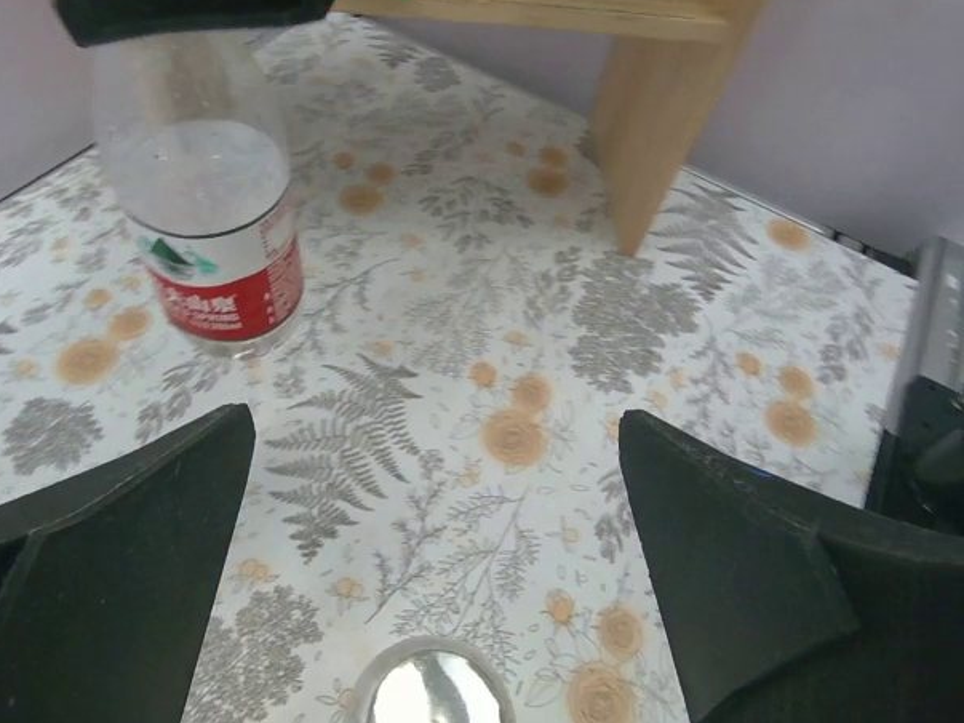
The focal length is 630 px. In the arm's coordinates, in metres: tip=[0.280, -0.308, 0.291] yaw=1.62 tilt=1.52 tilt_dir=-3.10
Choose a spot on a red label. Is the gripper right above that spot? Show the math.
Red label: at (229, 296)
Where the gripper would land: (389, 654)
Offset right in the image ≈ -0.075 m
Offset up in the image ≈ 0.084 m
Image right, in the arm's axes = (cos(yaw), sin(yaw)) = (cos(1.62), sin(1.62)) = (-0.049, 0.999)
Image up, in the arm's axes = (-sin(yaw), cos(yaw)) = (-0.999, -0.049)
Move = offset right * image right + offset up * image up = -0.075 * (-0.049, 0.999) + 0.084 * (-0.999, -0.049) = (-0.080, -0.079) m
Target = tip + move = (0.280, -0.308) + (-0.080, -0.079) = (0.200, -0.387) m
Length of the move = sqrt((-0.080)^2 + (-0.079)^2) = 0.112 m
Lined up (within 0.02 m)? 0.112 >= 0.02, so no
